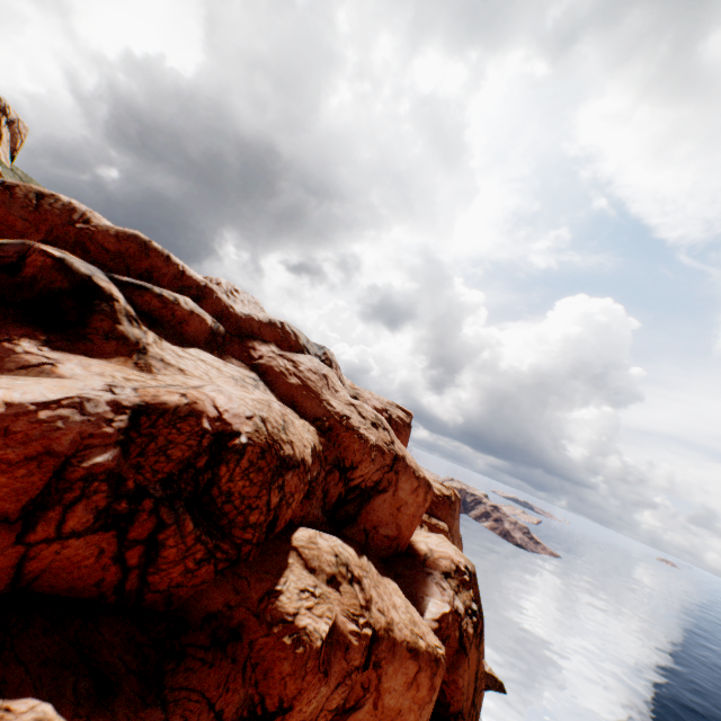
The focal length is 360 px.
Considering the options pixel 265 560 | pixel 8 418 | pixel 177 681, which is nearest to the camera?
pixel 8 418

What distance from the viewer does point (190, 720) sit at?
42.8 feet

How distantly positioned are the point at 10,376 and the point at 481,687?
4568 cm

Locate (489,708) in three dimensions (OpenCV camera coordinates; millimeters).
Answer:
(14737, 39707, 41188)

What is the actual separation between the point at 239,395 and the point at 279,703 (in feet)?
46.2

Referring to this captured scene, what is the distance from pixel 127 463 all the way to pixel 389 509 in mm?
24945

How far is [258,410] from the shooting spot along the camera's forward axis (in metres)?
20.6

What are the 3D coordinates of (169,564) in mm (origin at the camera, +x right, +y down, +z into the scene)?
(-8003, 8570, 15109)

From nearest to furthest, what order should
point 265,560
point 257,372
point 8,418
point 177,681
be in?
1. point 8,418
2. point 177,681
3. point 265,560
4. point 257,372

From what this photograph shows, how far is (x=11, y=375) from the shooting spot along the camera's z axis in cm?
1577

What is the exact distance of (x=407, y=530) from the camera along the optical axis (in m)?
35.3

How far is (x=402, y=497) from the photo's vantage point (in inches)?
1377

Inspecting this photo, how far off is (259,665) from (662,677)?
3664 inches

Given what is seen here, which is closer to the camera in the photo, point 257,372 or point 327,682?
point 327,682

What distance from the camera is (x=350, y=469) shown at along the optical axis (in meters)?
30.1

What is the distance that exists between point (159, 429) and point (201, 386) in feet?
13.8

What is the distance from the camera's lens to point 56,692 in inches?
397

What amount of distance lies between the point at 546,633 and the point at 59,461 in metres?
85.0

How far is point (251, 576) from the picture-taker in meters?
17.7

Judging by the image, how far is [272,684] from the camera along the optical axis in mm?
15500

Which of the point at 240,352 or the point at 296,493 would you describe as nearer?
the point at 296,493

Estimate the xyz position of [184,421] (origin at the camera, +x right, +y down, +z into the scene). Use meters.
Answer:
(-8.13, 2.83, 16.62)
